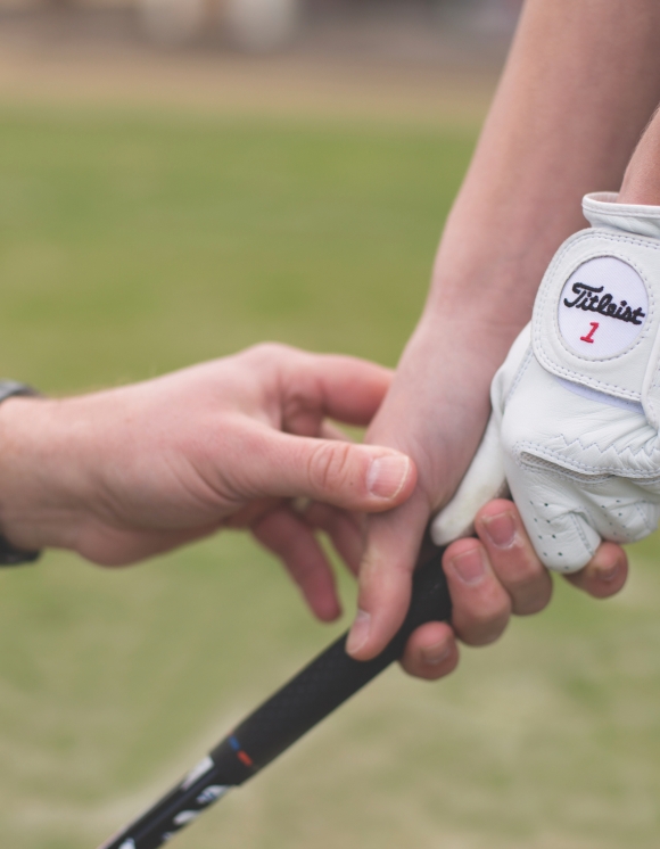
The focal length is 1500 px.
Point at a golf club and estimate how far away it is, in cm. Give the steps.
Location: (287, 716)
Edge pixels: (102, 846), (444, 583)
Size in the image = √((444 − 102)² + (846 − 583)²) = 431 px
Physical size ≈ 19.2 cm
Distance = focal length × physical size ÷ size in the image = 1500 × 19.2 ÷ 431 = 66.8 cm
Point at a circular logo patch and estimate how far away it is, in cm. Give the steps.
Location: (602, 307)
Edge pixels: (585, 355), (620, 260)
Size in the image = √((620 − 585)² + (355 − 260)²) = 101 px
Physical size ≈ 4.0 cm
Distance = focal length × physical size ÷ size in the image = 1500 × 4.0 ÷ 101 = 59.4 cm
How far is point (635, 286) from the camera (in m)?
0.575
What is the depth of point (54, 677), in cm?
85.8
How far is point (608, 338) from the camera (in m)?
0.580
